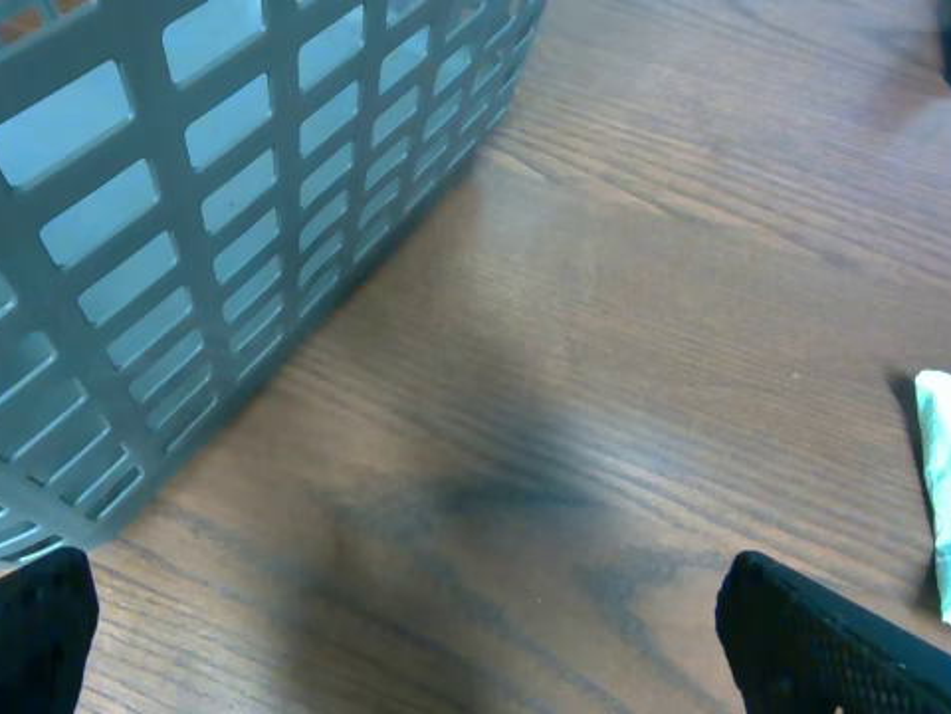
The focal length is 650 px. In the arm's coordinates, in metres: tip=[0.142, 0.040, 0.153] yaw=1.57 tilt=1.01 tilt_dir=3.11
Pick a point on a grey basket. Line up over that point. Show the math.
Grey basket: pixel (92, 187)
Where the gripper would land: (369, 683)
Error right in the picture ≈ -0.060 m
Error up in the picture ≈ 0.069 m
Picture right, in the arm's axes = (cos(yaw), sin(yaw)) = (cos(1.57), sin(1.57)) = (0.001, 1.000)
Picture up, in the arm's axes = (-sin(yaw), cos(yaw)) = (-1.000, 0.001)
Move = error right * picture right + error up * picture up = -0.060 * (0.001, 1.000) + 0.069 * (-1.000, 0.001) = (-0.069, -0.060) m
New position = tip + move = (0.142, 0.040) + (-0.069, -0.060) = (0.073, -0.020) m
Distance to move = sqrt((-0.069)^2 + (-0.060)^2) = 0.091 m
Lined up before moving (within 0.02 m)? 0.091 >= 0.02, so no
